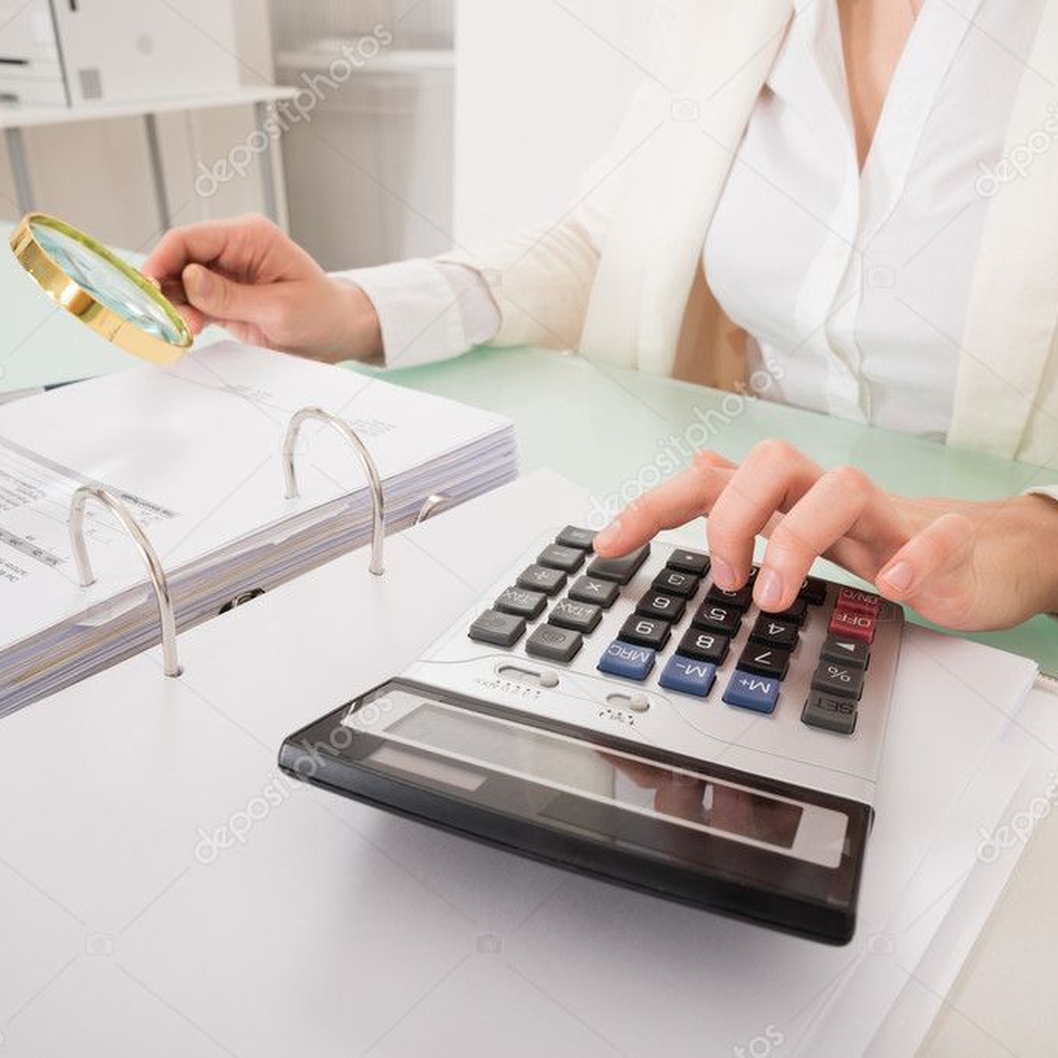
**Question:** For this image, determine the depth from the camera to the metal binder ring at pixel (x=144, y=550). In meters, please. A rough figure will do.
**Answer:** 0.30 meters

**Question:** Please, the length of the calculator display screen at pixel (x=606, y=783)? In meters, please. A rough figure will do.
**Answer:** 0.11 meters

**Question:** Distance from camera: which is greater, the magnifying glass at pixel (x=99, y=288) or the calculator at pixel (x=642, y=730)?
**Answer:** the magnifying glass

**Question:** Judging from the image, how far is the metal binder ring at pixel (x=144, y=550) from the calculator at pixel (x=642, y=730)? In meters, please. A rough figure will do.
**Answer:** 0.14 meters

